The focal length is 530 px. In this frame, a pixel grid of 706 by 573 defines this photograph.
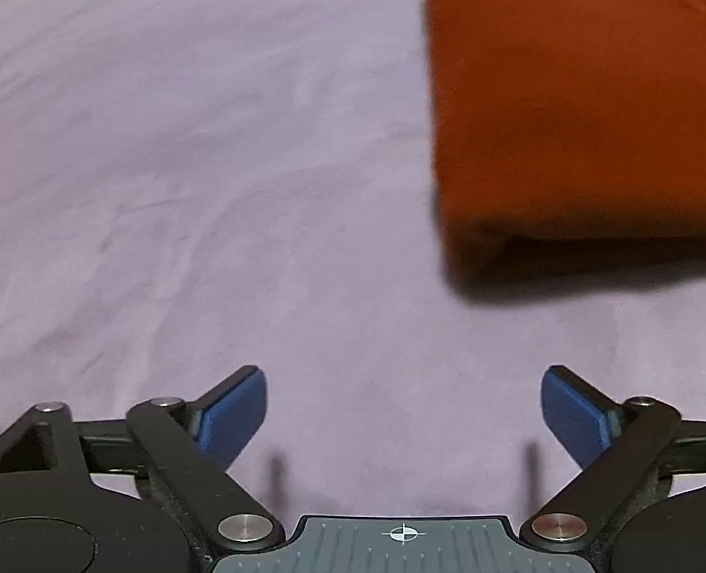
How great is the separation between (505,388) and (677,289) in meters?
0.089

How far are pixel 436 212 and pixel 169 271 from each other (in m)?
0.132

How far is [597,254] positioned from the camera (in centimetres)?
21.1

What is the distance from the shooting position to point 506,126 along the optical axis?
7.96 inches

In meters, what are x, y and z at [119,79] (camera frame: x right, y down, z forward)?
(-0.184, -0.155, 0.360)

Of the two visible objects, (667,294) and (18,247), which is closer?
(667,294)

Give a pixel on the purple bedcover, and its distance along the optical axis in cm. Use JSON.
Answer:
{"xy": [151, 174], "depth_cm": 29.1}

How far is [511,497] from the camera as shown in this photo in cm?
17.0

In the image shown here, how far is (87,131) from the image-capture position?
33.0cm

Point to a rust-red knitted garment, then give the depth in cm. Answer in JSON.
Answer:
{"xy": [628, 96], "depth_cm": 20.0}

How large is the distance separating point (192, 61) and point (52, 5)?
0.328m

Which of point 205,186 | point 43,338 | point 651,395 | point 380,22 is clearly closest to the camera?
point 651,395

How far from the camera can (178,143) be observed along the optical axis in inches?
11.90

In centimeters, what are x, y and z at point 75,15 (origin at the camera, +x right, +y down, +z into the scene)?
(-30.5, -27.8, 45.6)

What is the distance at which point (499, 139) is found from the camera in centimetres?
20.1

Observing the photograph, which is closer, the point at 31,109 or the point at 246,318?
the point at 246,318

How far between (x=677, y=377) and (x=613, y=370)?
28 mm

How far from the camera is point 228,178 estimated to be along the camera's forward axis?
27.7 cm

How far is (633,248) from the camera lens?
0.209 meters
